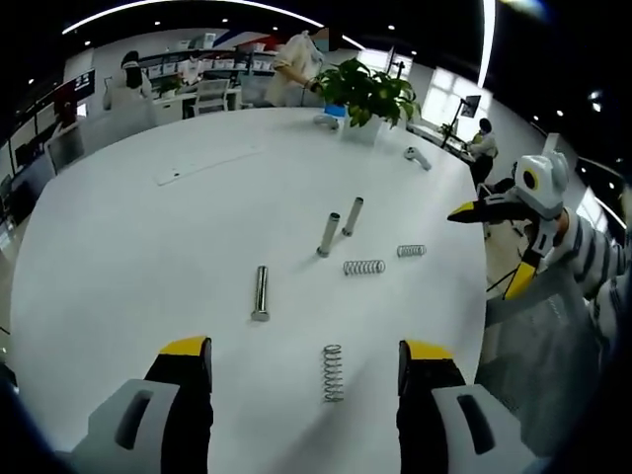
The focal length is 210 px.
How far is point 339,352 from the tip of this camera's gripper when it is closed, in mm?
74

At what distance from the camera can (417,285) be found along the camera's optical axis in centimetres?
24.9

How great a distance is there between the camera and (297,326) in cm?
18.7

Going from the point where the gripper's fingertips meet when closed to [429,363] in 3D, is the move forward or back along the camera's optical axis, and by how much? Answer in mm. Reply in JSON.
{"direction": "back", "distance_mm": 39}

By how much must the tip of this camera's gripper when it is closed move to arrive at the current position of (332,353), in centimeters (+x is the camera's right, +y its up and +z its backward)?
(1.6, -3.9, -5.7)

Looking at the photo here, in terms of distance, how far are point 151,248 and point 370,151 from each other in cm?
68.8

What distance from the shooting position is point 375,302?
22.0 centimetres

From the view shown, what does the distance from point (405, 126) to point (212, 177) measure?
146.93 inches

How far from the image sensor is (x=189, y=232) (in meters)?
0.243

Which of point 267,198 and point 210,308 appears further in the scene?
point 267,198

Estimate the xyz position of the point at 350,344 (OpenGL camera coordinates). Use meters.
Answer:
(0.037, -0.094, -0.181)

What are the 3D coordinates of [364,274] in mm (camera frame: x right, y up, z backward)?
(66, -35, -249)

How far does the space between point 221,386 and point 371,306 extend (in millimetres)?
171

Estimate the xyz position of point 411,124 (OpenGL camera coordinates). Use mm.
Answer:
(1725, 2080, -2863)

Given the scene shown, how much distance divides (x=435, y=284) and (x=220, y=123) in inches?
33.16

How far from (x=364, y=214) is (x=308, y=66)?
57.00 inches

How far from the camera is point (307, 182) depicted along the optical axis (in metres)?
0.389

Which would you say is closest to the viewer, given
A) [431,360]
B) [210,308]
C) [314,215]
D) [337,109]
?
[431,360]

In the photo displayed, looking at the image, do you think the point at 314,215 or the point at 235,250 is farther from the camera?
the point at 314,215

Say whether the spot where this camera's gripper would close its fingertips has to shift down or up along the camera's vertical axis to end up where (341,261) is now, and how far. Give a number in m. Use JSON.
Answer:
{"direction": "up", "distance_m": 0.039}

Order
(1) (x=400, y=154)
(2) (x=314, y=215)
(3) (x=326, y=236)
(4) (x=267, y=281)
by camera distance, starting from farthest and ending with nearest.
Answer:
(1) (x=400, y=154) → (2) (x=314, y=215) → (3) (x=326, y=236) → (4) (x=267, y=281)

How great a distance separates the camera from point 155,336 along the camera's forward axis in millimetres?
143

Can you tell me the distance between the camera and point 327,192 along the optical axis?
0.374 m

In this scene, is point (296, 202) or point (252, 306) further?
point (296, 202)

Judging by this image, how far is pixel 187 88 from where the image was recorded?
2.198 m

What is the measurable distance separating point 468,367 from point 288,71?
155.5 cm

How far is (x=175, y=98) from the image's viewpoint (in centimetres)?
173.1
